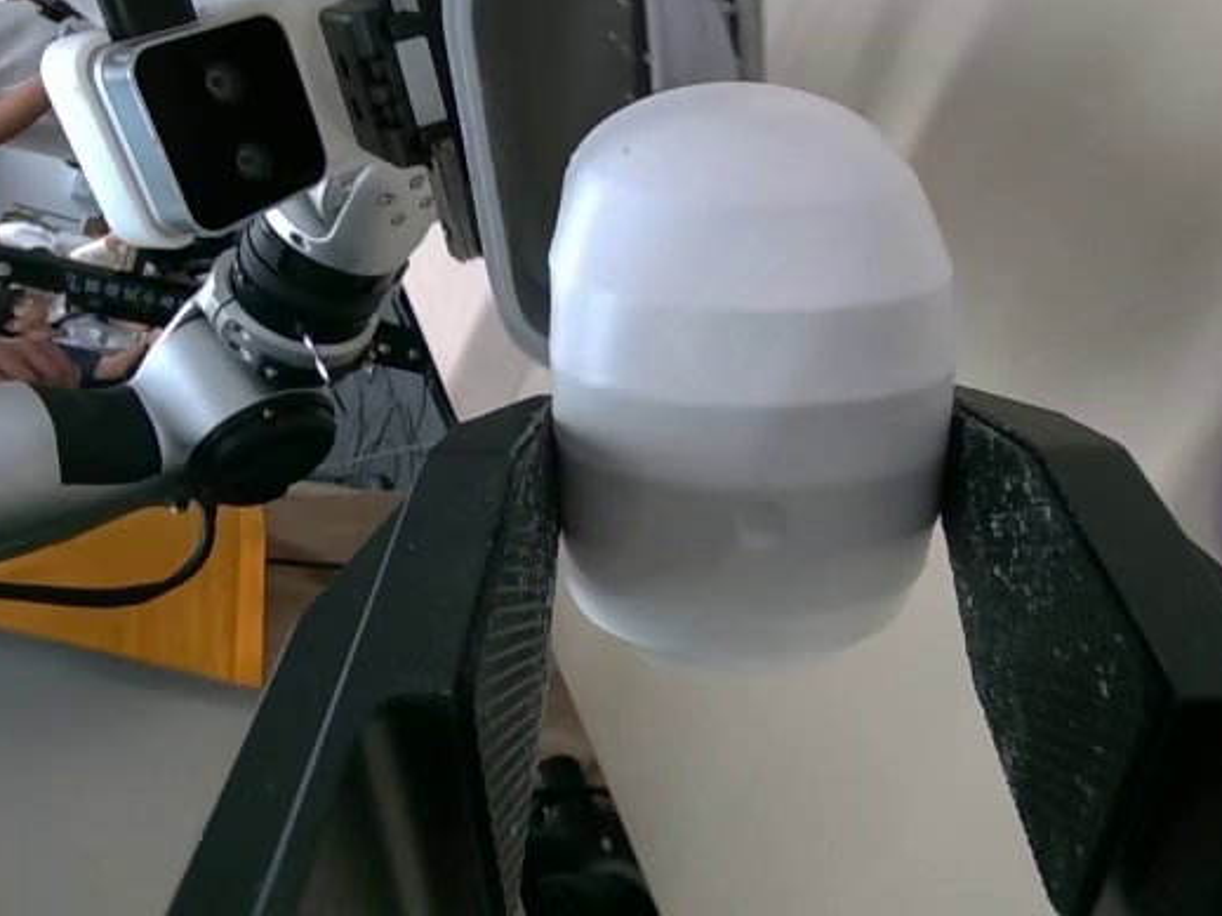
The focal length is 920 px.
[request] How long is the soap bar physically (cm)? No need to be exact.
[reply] about 6 centimeters
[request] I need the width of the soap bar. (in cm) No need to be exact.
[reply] about 4 centimeters
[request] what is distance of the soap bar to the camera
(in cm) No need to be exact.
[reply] about 8 centimeters
